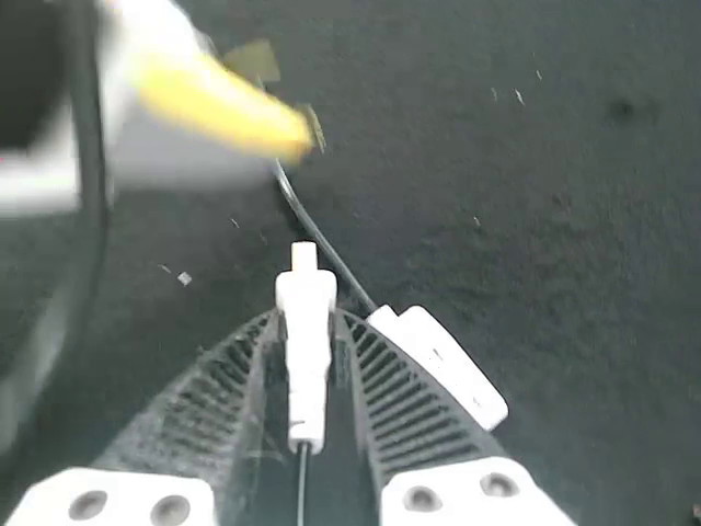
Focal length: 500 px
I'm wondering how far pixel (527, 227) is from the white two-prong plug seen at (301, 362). 5.7 inches
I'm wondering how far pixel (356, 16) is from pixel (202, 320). 6.8 inches
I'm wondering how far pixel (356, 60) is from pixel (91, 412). 7.6 inches
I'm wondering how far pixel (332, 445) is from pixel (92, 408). 3.4 inches
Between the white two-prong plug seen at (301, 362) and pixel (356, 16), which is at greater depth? Pixel (356, 16)
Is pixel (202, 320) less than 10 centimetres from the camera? No
